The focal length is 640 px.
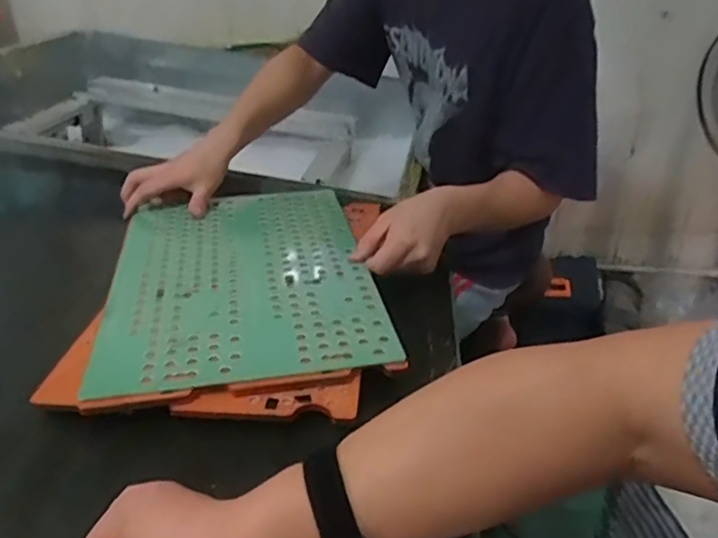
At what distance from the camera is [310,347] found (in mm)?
586

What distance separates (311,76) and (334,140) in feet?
1.44

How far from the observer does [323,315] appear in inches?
25.06

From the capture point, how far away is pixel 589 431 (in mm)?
311

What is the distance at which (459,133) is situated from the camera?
0.92 metres

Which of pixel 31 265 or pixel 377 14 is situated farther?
pixel 31 265

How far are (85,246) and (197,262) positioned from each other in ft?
1.78

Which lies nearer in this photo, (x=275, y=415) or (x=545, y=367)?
(x=545, y=367)

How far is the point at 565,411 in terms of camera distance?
31.3cm

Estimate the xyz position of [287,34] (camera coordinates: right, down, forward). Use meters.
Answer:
(-0.172, -0.566, 1.547)

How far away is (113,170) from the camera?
952 mm

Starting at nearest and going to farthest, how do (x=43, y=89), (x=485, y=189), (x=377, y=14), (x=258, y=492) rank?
(x=258, y=492) → (x=485, y=189) → (x=377, y=14) → (x=43, y=89)

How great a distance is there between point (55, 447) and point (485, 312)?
2.329 feet

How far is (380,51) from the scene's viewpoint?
1.05 m

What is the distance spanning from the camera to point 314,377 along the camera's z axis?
557mm

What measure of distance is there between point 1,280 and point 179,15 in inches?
34.45

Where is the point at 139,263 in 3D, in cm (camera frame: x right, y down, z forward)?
(-24.9, -0.7, 72.7)

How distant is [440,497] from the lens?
1.092 ft

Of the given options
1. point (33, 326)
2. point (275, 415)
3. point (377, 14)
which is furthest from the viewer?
point (33, 326)

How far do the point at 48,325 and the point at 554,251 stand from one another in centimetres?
133.4

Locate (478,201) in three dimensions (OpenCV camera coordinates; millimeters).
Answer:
(140, -79, 754)

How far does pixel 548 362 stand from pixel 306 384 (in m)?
0.28

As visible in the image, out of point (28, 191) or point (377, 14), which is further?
point (28, 191)
